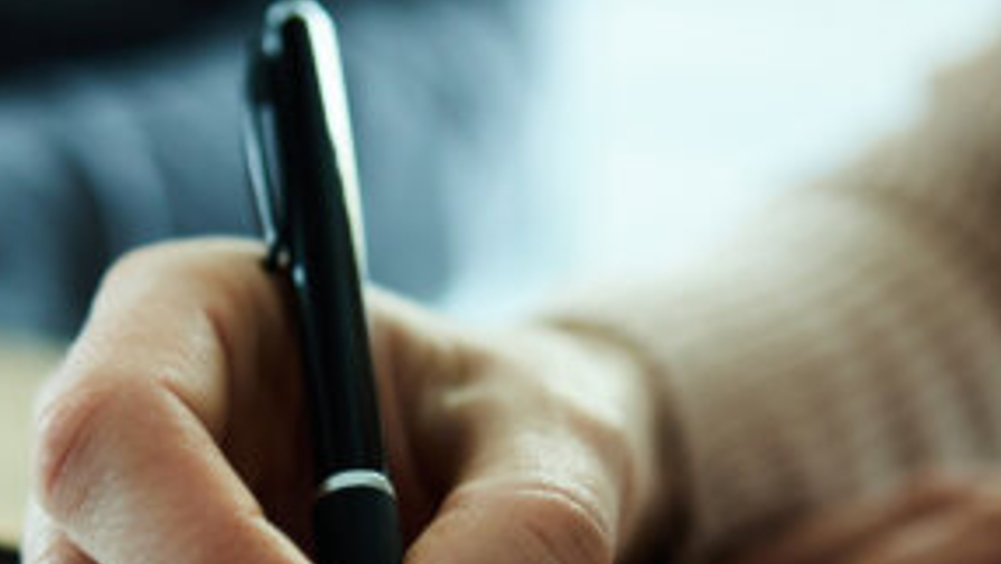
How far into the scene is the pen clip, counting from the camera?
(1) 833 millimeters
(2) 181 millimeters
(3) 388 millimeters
(3) 388 millimeters
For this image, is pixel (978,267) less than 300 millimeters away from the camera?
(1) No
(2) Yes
(1) No
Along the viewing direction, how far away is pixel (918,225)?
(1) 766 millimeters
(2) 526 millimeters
(2) 526 millimeters
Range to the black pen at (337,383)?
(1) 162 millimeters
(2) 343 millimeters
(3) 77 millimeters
(2) 343 millimeters
